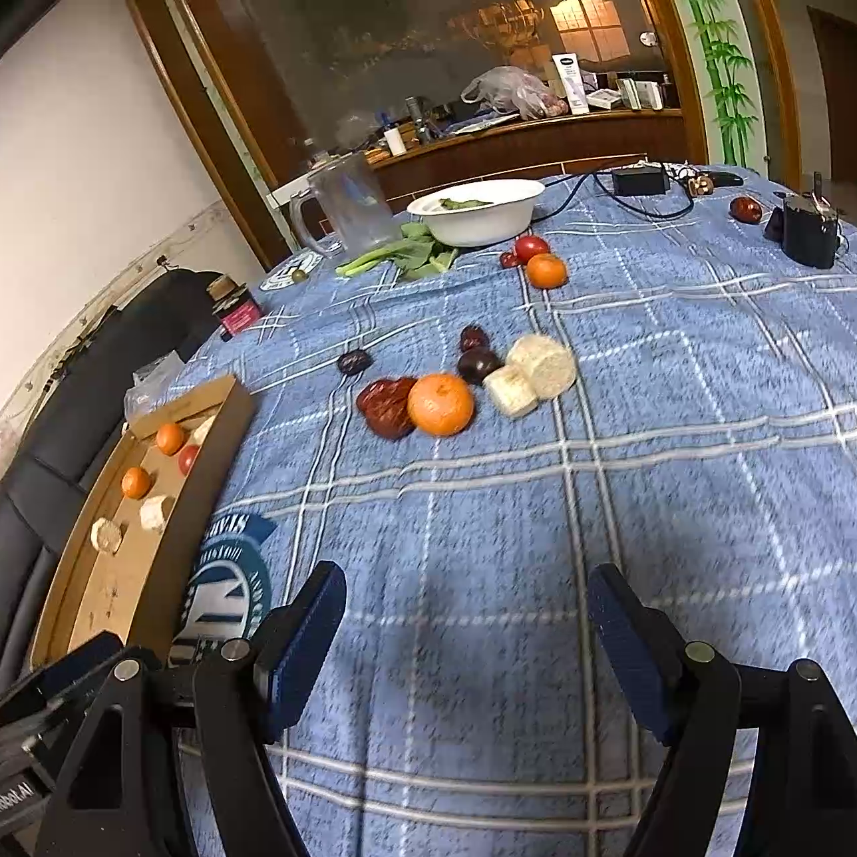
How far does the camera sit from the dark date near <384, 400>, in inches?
around 9.4 in

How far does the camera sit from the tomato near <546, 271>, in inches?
around 11.6 in

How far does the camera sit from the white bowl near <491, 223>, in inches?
around 14.2 in

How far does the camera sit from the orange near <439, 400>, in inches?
around 8.6 in

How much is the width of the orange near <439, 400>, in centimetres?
around 3.7 cm

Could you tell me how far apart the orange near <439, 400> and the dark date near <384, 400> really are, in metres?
around 0.040 m

